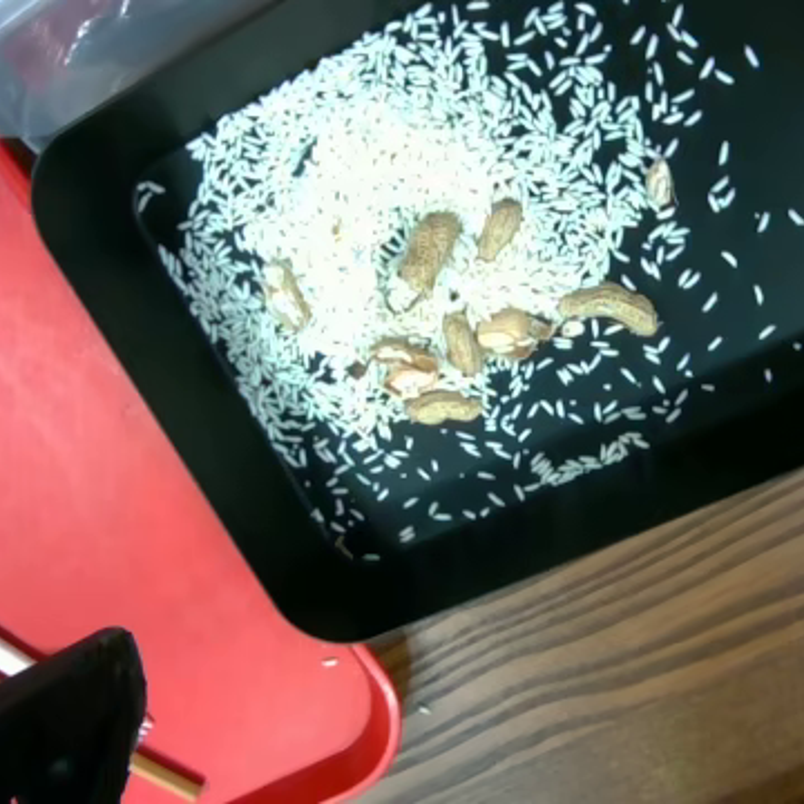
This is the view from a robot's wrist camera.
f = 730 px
> Distance of the red tray near x=27, y=494 from the gripper fingertips (millimetres)? Number only.
264
